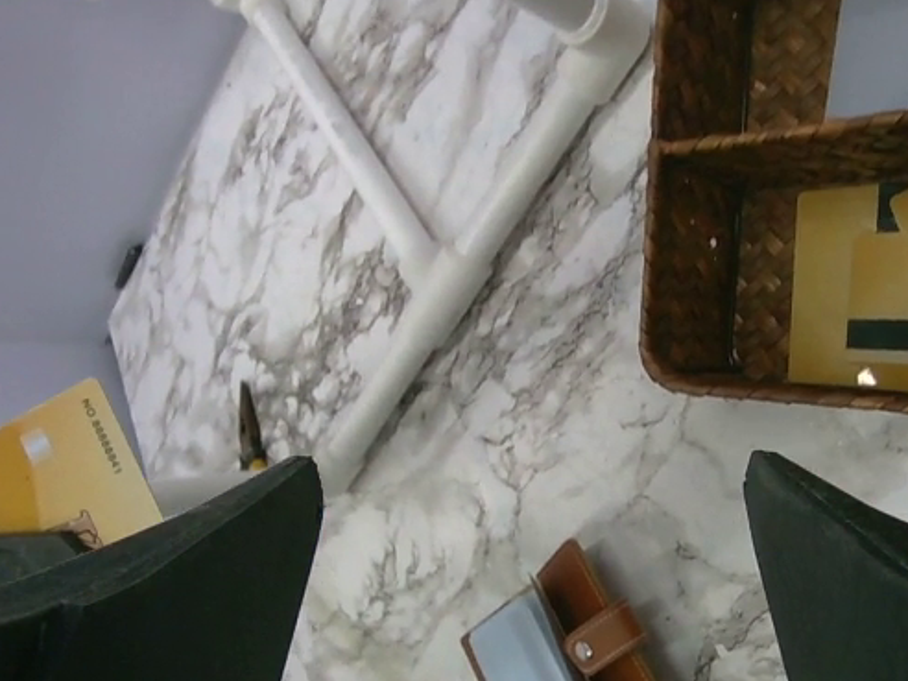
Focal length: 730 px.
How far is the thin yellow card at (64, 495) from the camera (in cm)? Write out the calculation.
Physical size ~ 4.2 cm
Opposite edges: (26, 415), (86, 540)
Size in the image = sqrt((86 - 26)**2 + (540 - 415)**2) = 139 px
Distance = focal length * physical size / size in the image = 730 * 4.2 / 139 = 22.1 cm
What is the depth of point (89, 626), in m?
0.07
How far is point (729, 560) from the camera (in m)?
0.36
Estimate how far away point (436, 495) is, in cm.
49.8
